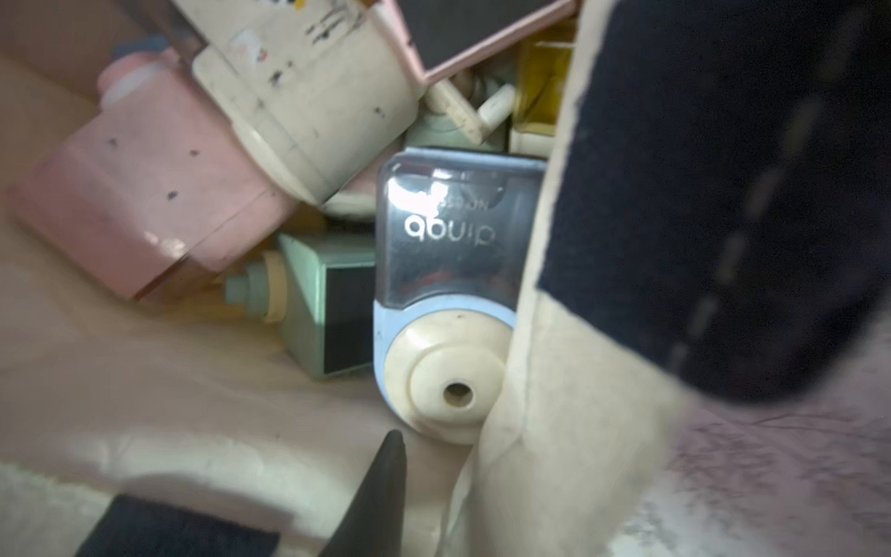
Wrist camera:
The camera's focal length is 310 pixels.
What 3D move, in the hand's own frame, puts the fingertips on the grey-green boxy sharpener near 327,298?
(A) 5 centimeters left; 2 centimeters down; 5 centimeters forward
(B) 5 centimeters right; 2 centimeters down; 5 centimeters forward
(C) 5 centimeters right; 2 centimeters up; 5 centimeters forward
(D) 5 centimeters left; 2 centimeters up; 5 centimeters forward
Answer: (D) 5 centimeters left; 2 centimeters up; 5 centimeters forward
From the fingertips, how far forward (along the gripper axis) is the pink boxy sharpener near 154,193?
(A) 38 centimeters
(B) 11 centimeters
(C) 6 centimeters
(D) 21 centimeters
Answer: (C) 6 centimeters
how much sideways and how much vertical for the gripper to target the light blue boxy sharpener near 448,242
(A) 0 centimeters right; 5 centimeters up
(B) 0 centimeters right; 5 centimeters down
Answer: (A) 0 centimeters right; 5 centimeters up
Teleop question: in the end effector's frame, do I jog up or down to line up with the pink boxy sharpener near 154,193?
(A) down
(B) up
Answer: (B) up
